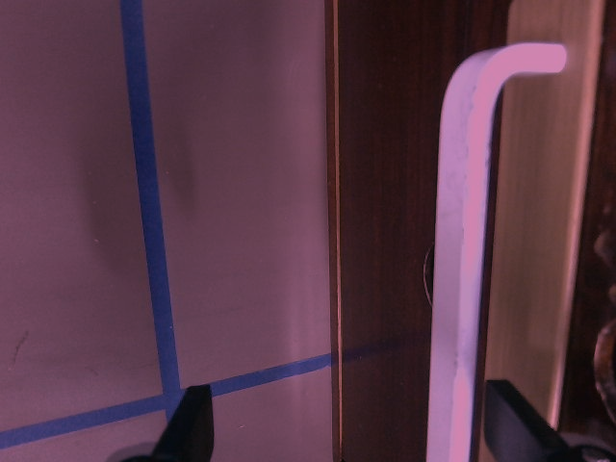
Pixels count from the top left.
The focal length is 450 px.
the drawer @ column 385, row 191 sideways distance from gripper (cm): 2.4 right
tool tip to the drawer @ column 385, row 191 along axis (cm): 7.2
